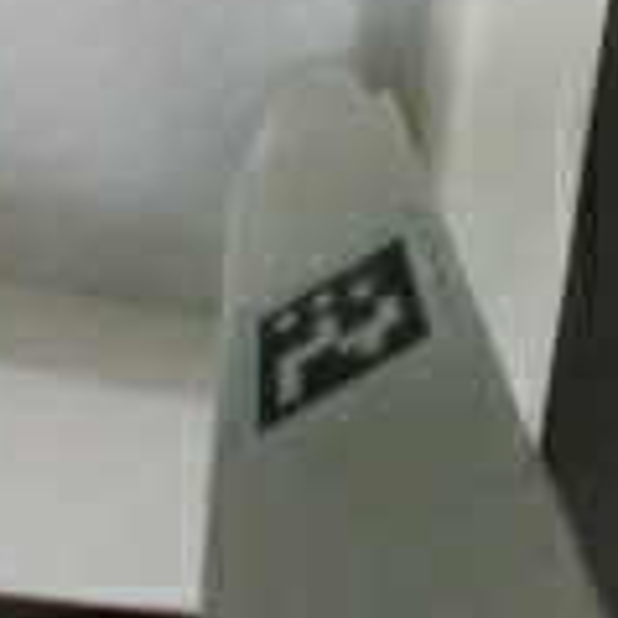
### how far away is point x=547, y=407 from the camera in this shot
20.0 cm.

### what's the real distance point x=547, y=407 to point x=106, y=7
11.5 cm.

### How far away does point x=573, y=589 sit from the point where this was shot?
7.0 cm.

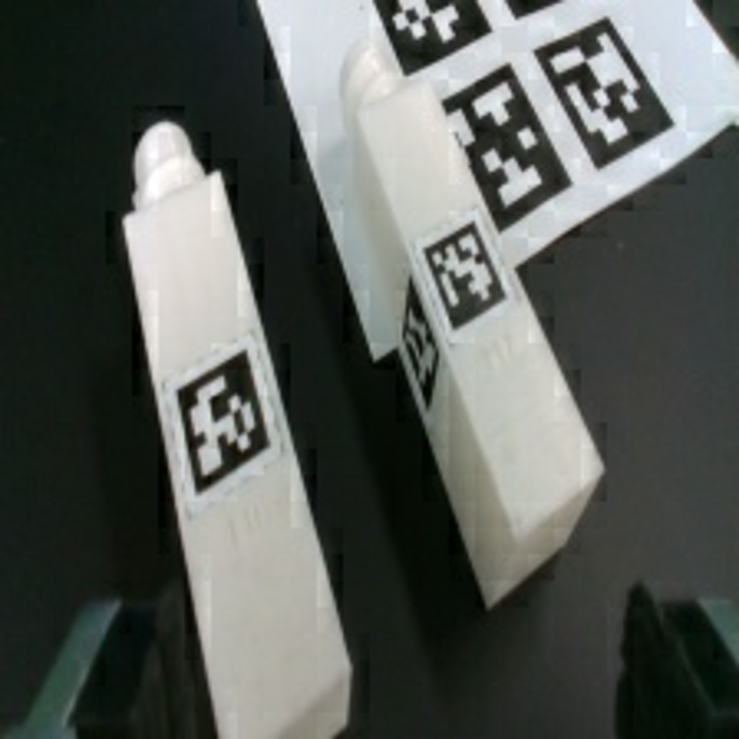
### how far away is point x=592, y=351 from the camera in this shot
19.7 cm.

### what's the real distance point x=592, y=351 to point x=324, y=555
10.9 cm.

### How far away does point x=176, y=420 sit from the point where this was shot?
14.2 cm.

